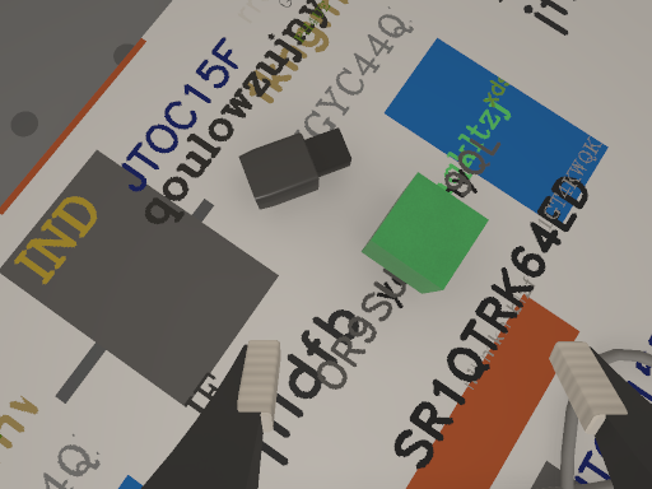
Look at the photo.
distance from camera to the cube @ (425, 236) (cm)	16.4
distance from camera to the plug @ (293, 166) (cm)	18.0
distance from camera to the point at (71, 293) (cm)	18.8
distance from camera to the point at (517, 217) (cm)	20.0
